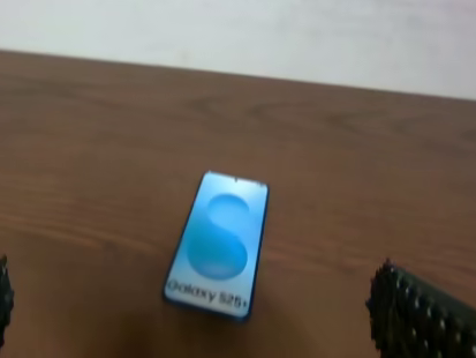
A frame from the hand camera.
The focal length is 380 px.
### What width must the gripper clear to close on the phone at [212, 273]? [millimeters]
73

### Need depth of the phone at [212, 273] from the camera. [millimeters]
329

